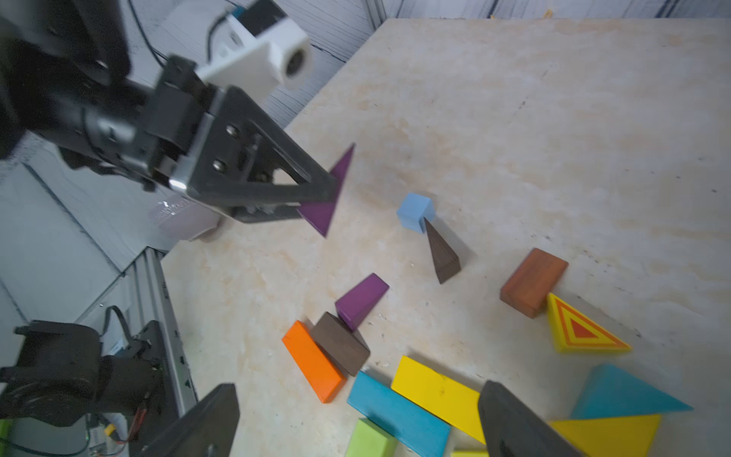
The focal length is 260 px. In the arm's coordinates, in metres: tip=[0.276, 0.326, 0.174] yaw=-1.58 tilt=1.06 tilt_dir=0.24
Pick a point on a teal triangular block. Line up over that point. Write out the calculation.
Teal triangular block: at (624, 395)
Going straight down, the gripper lands at: (435, 401)
Error right in the picture ≈ 0.121 m
Error up in the picture ≈ 0.003 m
Picture right, in the arm's axes = (cos(yaw), sin(yaw)) = (cos(-1.58), sin(-1.58)) = (-0.009, -1.000)
Picture up, in the arm's axes = (-sin(yaw), cos(yaw)) = (1.000, -0.009)
Move = error right * picture right + error up * picture up = 0.121 * (-0.009, -1.000) + 0.003 * (1.000, -0.009) = (0.002, -0.121) m
Goal = tip + move = (0.276, 0.326) + (0.002, -0.121) = (0.278, 0.205) m
Distance to move = sqrt(0.002^2 + (-0.121)^2) = 0.121 m
Lined up to begin with (within 0.02 m)? 0.121 >= 0.02, so no
